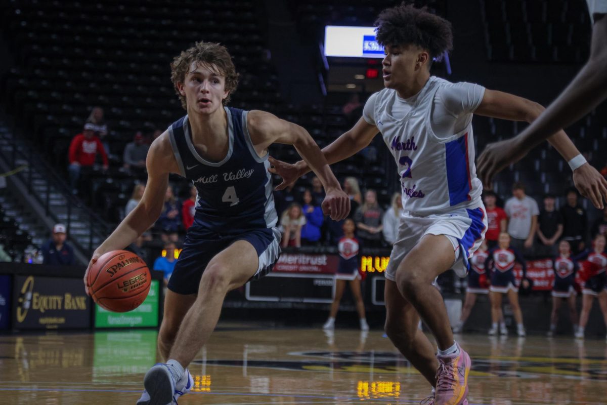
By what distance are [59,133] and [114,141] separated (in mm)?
1151

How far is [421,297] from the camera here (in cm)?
417

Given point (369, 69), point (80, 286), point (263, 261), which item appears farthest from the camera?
point (369, 69)

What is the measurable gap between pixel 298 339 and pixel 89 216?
5.46 m

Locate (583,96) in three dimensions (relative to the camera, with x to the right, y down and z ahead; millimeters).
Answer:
(822, -310, 2385)

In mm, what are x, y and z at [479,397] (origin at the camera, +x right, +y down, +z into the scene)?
(1132, 1249, 5215)

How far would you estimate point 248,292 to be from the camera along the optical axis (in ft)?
46.9

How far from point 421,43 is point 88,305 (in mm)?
8365

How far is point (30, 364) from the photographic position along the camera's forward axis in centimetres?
681

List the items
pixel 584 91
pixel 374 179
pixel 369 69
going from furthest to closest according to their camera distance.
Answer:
pixel 369 69 > pixel 374 179 > pixel 584 91

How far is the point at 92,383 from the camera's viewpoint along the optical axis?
563 cm

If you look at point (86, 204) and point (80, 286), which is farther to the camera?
point (86, 204)

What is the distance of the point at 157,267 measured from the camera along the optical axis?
43.3 feet

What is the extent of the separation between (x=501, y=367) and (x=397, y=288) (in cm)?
338

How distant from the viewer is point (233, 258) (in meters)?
4.29

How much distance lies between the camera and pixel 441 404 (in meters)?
4.18

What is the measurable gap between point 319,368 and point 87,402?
2635mm

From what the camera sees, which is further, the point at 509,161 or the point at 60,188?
the point at 60,188

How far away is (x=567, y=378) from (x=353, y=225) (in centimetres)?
727

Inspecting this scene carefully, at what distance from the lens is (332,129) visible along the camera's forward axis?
19.3m

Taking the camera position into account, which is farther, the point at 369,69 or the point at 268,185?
the point at 369,69

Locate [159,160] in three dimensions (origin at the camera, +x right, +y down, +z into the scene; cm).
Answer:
(-81, -24, 458)

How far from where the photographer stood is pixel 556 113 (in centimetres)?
243
